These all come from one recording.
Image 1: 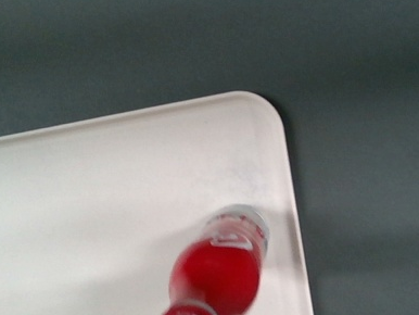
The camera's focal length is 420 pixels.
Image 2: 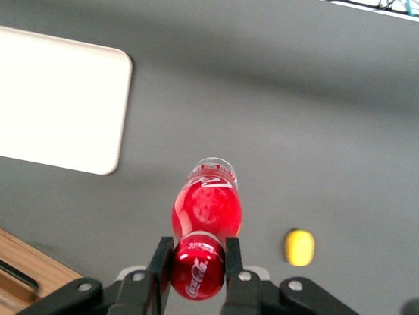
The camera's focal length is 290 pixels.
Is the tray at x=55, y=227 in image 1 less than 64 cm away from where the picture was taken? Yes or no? yes
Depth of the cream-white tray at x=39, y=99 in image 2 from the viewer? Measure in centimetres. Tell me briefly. Maybe 62.1 cm.
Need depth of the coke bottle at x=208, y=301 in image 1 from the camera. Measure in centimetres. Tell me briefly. Roughly 19.6 cm from the viewpoint.
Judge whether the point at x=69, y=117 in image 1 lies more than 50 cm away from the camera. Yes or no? no
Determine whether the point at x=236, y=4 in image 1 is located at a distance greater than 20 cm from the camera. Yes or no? yes
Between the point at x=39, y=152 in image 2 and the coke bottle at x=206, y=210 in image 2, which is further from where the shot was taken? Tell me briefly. That's the point at x=39, y=152 in image 2.
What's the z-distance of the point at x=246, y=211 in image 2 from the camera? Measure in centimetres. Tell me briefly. Looks like 65.0 cm.
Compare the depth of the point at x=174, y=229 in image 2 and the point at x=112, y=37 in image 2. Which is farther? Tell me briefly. The point at x=112, y=37 in image 2, it's more distant.
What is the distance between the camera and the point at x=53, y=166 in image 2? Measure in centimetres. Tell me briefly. The depth is 63.9 cm.
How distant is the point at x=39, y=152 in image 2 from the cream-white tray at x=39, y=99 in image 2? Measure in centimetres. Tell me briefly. 11.3 cm
